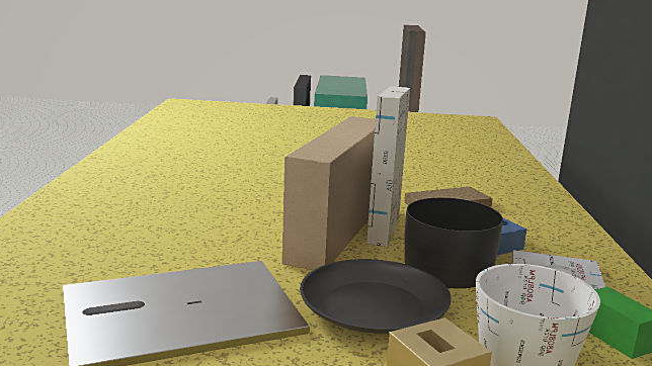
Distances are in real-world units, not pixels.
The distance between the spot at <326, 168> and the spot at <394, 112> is 120 mm.
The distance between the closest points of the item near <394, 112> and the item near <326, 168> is 16 mm.
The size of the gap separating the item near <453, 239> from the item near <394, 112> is 33 mm.
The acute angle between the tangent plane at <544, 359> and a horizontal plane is 80 degrees.
